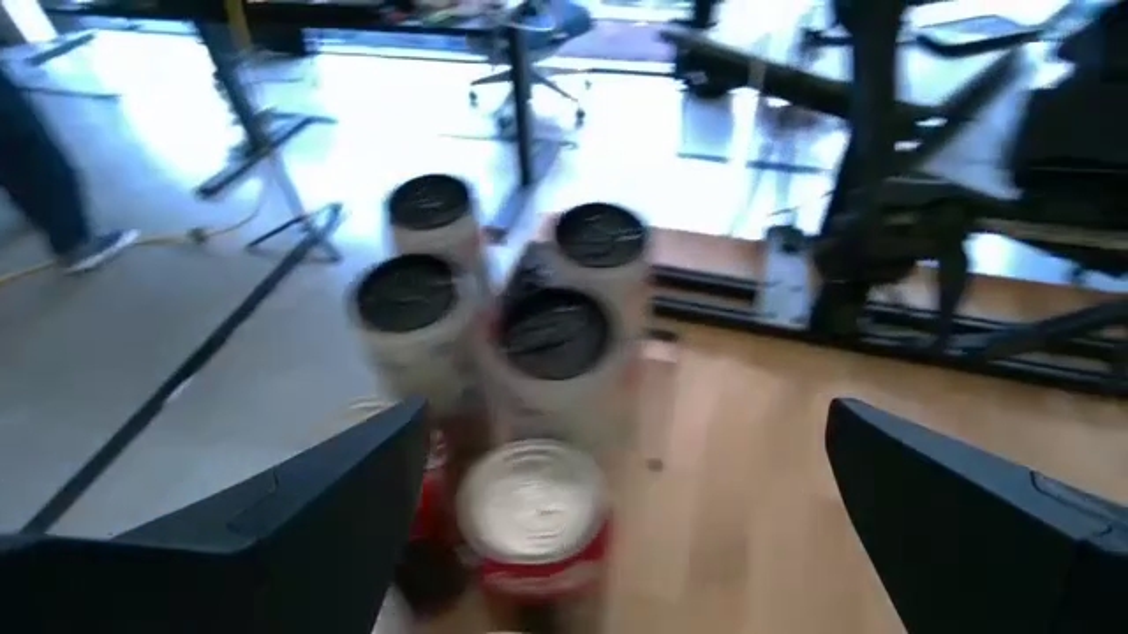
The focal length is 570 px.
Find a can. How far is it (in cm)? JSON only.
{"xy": [534, 508], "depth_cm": 21.9}
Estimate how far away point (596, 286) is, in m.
0.281
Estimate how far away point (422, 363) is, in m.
0.258
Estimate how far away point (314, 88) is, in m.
3.144
